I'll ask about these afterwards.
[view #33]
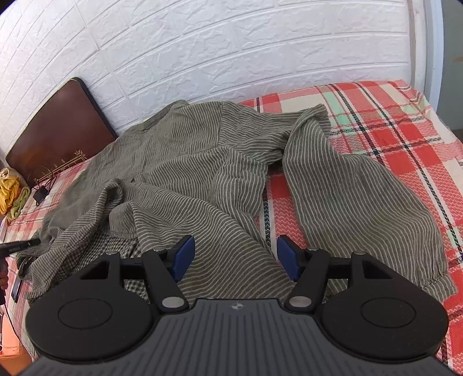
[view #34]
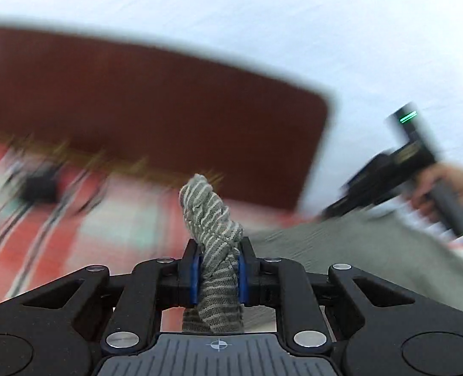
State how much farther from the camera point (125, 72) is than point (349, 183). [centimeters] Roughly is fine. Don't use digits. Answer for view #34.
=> Nine centimetres
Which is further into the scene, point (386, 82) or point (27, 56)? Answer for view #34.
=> Point (386, 82)
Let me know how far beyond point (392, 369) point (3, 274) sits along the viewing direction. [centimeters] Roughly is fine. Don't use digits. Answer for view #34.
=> Twenty-three centimetres
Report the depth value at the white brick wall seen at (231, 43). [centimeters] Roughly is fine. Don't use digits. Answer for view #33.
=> Thirty-six centimetres
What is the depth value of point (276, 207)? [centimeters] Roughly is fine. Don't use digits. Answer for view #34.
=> Sixty-one centimetres
